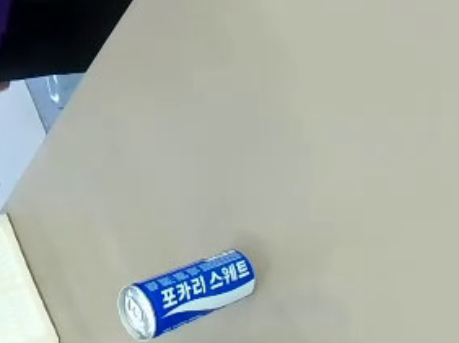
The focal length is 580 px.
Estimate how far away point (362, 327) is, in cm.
48.9
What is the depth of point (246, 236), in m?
0.578
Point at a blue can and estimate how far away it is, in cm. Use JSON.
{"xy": [160, 303], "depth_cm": 50.3}
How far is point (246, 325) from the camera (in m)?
0.604
